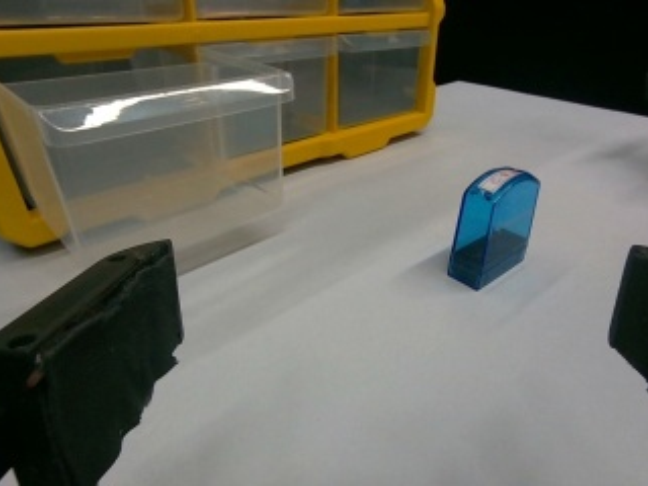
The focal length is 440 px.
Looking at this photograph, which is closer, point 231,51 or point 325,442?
point 325,442

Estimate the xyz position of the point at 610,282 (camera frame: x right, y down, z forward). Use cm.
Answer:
(16.7, 2.3, 24.4)

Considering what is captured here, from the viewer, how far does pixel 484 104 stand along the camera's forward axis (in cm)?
59.2

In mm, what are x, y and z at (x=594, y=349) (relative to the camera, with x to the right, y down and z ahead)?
(129, 51, 200)

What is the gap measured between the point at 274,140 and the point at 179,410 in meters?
0.146

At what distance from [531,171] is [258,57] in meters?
0.256

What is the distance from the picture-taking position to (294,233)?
29.4 centimetres

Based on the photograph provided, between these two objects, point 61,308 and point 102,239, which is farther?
point 102,239

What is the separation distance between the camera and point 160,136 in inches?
8.15

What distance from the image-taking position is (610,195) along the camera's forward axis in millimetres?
343

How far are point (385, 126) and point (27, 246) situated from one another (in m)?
0.306

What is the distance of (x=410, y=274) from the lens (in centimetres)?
25.4

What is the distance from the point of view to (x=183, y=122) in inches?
7.77

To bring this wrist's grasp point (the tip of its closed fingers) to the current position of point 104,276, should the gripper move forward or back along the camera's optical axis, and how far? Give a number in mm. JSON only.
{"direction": "back", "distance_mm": 35}

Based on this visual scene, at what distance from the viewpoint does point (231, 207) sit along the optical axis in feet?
0.818

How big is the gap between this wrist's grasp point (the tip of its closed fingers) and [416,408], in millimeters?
89

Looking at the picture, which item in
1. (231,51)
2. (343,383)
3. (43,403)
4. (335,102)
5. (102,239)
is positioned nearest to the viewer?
(43,403)

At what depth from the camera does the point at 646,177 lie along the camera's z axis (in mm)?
373

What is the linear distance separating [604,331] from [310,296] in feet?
0.495

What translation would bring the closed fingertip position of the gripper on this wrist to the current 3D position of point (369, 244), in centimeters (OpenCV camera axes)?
(1.2, -0.7, 16.9)

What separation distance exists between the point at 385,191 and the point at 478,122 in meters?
0.240

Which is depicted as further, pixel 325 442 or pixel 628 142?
pixel 628 142

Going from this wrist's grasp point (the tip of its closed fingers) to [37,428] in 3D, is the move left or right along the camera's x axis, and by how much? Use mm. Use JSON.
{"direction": "left", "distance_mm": 55}

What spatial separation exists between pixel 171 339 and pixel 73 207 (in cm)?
13.5

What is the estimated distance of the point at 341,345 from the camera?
20.6 centimetres

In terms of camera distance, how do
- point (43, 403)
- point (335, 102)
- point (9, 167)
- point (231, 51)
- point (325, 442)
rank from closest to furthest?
point (43, 403) < point (325, 442) < point (9, 167) < point (231, 51) < point (335, 102)

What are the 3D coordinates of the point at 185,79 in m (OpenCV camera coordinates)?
(-0.082, -0.097, 0.267)
